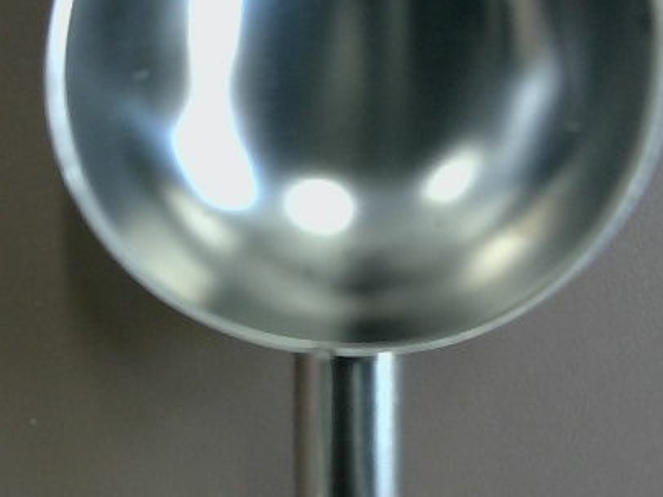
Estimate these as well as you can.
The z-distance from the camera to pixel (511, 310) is 4.7 in.
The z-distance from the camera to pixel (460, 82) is 5.2 in.
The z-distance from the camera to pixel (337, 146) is 5.2 in.
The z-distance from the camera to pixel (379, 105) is 5.2 in.
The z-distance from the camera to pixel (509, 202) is 5.0 in.
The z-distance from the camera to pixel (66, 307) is 6.4 in.
